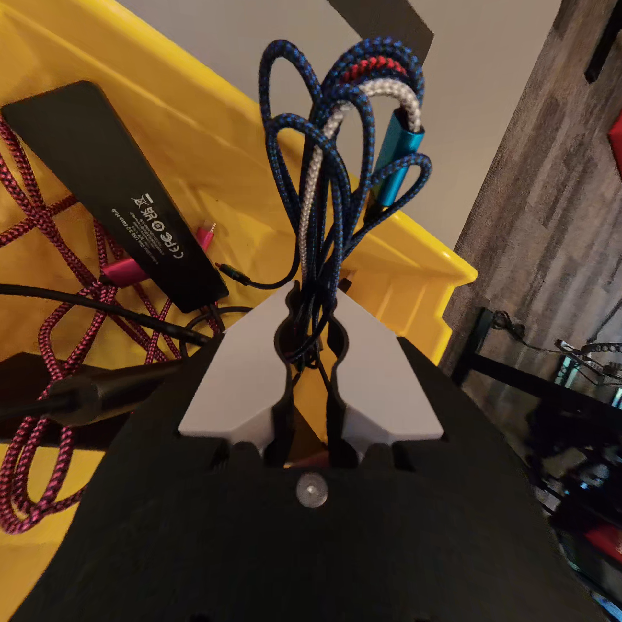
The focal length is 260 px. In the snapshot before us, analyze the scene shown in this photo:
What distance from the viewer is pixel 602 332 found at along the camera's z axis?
2.005 meters

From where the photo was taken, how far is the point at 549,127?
50.67 inches

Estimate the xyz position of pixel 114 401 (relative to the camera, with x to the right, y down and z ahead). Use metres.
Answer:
(-0.064, 0.029, 0.085)

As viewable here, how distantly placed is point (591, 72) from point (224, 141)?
2.171 metres

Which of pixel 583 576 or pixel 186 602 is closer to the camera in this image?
pixel 186 602

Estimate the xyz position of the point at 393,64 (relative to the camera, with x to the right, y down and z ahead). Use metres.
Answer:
(0.023, -0.067, 0.071)

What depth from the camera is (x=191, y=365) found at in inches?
3.20

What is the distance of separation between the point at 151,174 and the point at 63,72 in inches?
1.51

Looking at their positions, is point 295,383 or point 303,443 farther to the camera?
point 295,383

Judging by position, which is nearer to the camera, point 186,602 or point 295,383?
point 186,602

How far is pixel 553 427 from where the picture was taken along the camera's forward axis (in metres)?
1.780

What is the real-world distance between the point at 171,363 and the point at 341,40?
0.244 metres

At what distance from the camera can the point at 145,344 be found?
6.69 inches

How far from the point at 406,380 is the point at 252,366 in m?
0.047

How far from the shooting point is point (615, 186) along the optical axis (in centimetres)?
163.0

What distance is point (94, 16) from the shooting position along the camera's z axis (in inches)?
2.71

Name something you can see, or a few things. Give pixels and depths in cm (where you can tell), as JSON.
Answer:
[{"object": "open yellow bin", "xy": [201, 111], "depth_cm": 9.2}, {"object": "black USB hub", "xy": [111, 188], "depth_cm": 11.0}, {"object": "magenta braided cable", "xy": [43, 336]}, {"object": "teal connector", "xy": [406, 144], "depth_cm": 8.1}, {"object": "thick cable", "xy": [101, 390]}]

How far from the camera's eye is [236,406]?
0.070 metres
